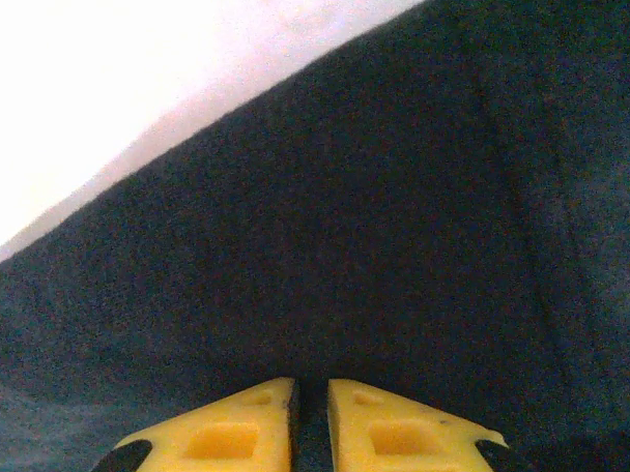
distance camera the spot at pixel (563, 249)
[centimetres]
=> It's roughly 7.4 cm from the lens.
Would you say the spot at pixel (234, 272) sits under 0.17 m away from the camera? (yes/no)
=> Yes
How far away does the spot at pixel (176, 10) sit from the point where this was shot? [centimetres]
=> The spot at pixel (176, 10) sits about 7.3 cm away.
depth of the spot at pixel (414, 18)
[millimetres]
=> Looks like 67 mm.
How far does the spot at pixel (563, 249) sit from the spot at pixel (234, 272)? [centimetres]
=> Roughly 6.2 cm.
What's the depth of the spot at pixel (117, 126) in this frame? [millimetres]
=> Maybe 80 mm.
